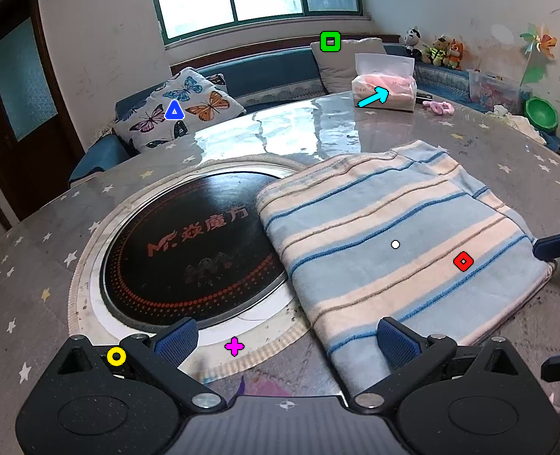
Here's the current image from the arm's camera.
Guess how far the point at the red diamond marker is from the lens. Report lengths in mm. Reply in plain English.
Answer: It's about 158mm away.
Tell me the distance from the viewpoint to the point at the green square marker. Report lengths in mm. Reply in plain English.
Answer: Looks like 1621mm.
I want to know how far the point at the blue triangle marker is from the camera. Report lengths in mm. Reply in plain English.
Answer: It's about 1343mm away.
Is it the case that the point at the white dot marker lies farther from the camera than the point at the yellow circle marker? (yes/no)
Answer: yes
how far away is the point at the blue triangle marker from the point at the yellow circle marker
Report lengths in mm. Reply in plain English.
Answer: It comes to 1527mm.
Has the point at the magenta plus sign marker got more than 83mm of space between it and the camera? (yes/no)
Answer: yes
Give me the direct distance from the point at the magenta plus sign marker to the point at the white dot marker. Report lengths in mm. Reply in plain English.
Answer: Roughly 130mm.
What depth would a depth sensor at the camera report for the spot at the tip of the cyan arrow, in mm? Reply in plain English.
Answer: Around 456mm.
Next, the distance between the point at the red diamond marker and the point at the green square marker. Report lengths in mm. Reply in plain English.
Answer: It's about 1992mm.
